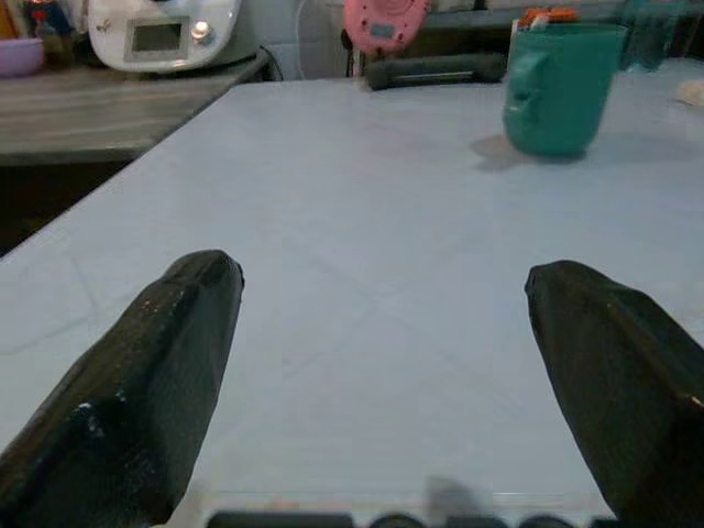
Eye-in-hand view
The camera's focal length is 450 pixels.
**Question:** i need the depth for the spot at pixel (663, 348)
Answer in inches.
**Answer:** Approximately 2.5 inches.

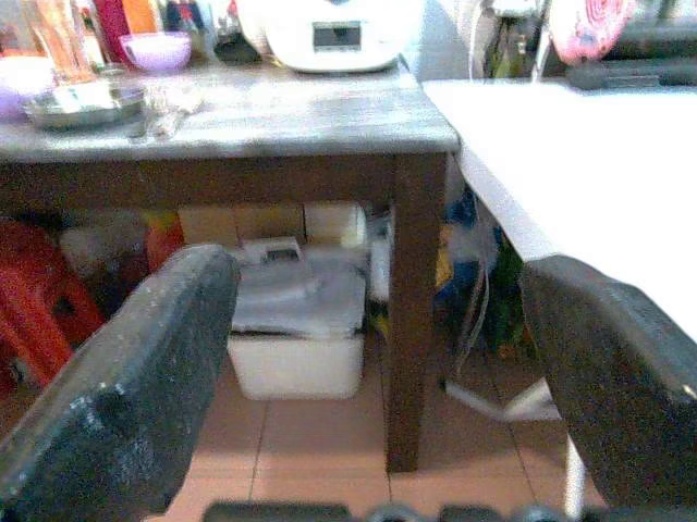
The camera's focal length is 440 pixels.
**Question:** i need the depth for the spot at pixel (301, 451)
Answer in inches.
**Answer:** Approximately 38.3 inches.

